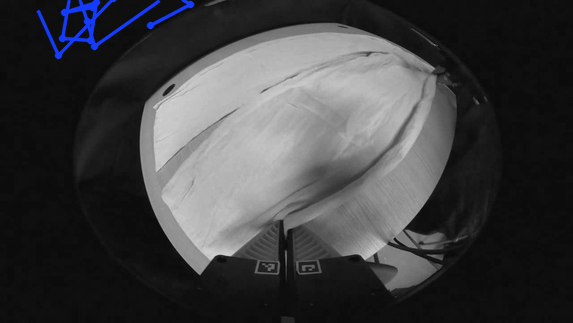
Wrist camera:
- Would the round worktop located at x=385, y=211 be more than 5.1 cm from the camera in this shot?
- Yes
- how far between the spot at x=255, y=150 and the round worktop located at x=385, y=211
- That's roughly 16.7 cm.
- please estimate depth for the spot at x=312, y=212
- Maybe 12.7 cm.
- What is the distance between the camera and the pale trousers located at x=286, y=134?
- About 15.8 cm from the camera.
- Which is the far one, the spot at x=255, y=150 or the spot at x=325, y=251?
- Probably the spot at x=255, y=150.
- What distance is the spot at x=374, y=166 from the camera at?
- I'd estimate 12.9 cm.
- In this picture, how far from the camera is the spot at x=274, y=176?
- Estimated at 14.8 cm.
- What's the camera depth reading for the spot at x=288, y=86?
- Estimated at 17.7 cm.
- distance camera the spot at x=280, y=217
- Approximately 13.5 cm.
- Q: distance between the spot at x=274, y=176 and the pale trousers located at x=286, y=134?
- About 5.4 cm apart.
